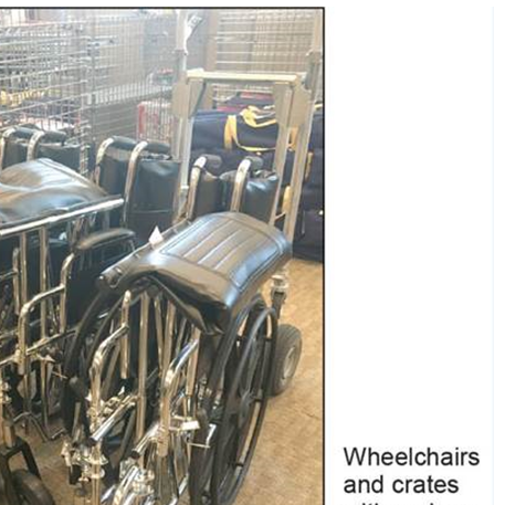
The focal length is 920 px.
**Question:** How far from the camera would you say the wheelchair wheel at (232, 411) is (m)?
**Answer:** About 2.07m.

